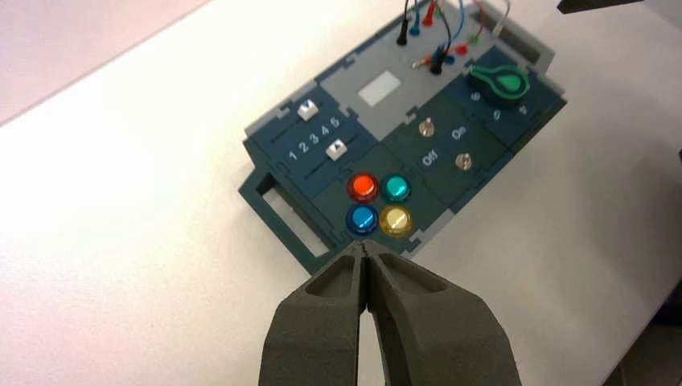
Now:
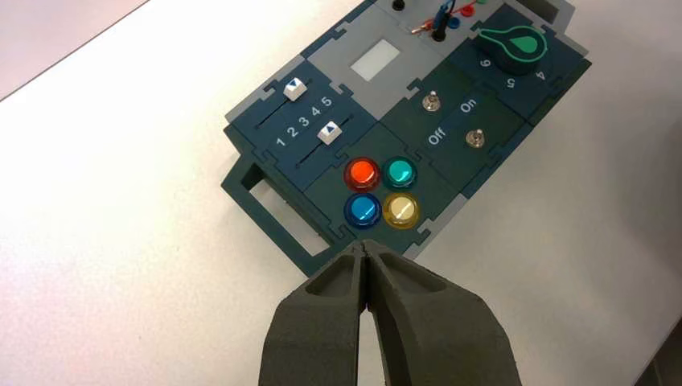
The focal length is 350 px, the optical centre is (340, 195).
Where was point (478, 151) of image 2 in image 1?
[466, 173]
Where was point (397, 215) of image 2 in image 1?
[392, 225]
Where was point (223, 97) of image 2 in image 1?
[240, 112]
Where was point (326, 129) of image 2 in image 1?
[334, 146]
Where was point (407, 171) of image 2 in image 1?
[403, 187]
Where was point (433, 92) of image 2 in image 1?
[428, 119]
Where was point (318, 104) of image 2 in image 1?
[327, 124]
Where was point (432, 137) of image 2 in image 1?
[426, 159]
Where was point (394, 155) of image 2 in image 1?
[392, 172]
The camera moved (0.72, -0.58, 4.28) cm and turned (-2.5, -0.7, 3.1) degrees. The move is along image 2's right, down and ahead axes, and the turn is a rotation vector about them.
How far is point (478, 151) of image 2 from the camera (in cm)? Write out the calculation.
Same point in image 1: (466, 173)
Lens distortion: small
Without the rotation = (466, 173) rotated by (2.5, 0.7, -3.1) degrees = (470, 151)
Shift in x = 470 - 478 = -8 px, too small to triangulate
Estimated depth ≈ 32.0 cm
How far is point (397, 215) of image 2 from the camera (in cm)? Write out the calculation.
Same point in image 1: (392, 225)
Lens distortion: small
Without the rotation = (392, 225) rotated by (2.5, 0.7, -3.1) degrees = (397, 207)
Shift in y = 207 - 215 = -8 px, too small to triangulate
Estimated depth ≈ 29.7 cm
